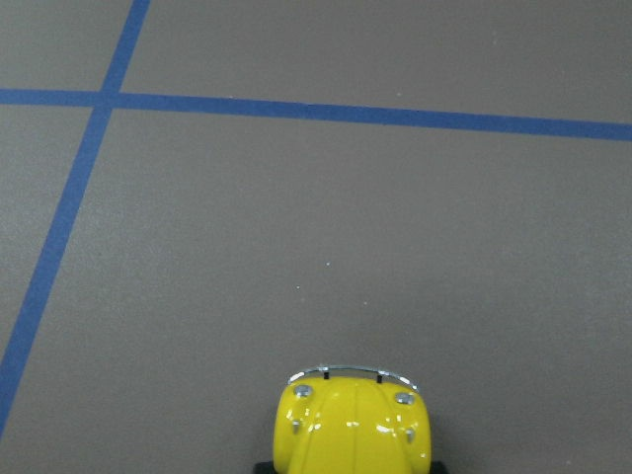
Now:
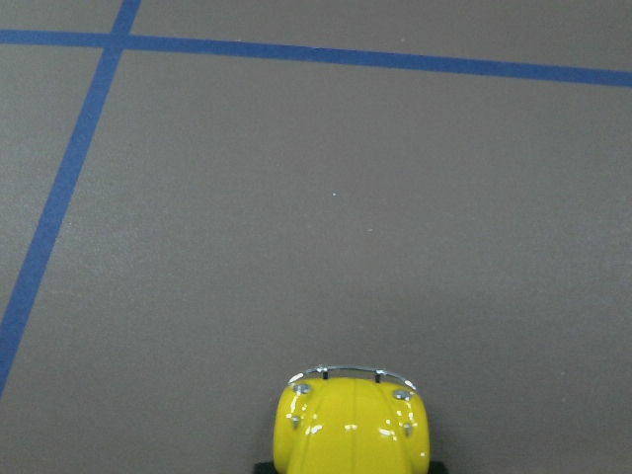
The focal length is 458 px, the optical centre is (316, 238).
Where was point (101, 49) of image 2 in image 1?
[90, 109]
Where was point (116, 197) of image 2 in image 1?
[102, 269]
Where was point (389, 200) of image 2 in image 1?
[385, 269]
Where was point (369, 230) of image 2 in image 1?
[364, 302]
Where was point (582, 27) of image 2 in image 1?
[586, 76]
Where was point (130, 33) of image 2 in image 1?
[120, 90]
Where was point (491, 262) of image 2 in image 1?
[492, 337]
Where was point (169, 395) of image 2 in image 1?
out of view
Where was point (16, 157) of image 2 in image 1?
[2, 225]
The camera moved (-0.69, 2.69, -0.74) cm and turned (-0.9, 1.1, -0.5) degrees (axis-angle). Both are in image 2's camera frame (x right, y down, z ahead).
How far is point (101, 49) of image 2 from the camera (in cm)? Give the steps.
Same point in image 1: (90, 109)
Lens distortion: small
With the camera's turn undone = (90, 109) rotated by (0.9, -1.1, 0.5) degrees = (79, 98)
Disparity in y = 98 - 49 = 49 px
Pixels from centre = 98 - 238 = -140 px
Depth = (focal length · move down - pixels from centre · move ahead) / disparity = (458 · 2.69 - (-140) · (-0.74)) / 49 = (1232.02 - 103.6) / 49 = 1128.42 / 49 = 23.0 cm
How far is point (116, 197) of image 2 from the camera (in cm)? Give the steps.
Same point in image 1: (102, 269)
Lens distortion: small
With the camera's turn undone = (102, 269) rotated by (0.9, -1.1, 0.5) degrees = (91, 260)
Disparity in y = 260 - 197 = 63 px
Pixels from centre = 260 - 238 = 22 px
Depth = (focal length · move down - pixels from centre · move ahead) / disparity = (458 · 2.69 - 22 · (-0.74)) / 63 = (1232.02 - (-16.28)) / 63 = 1248.3 / 63 = 19.8 cm
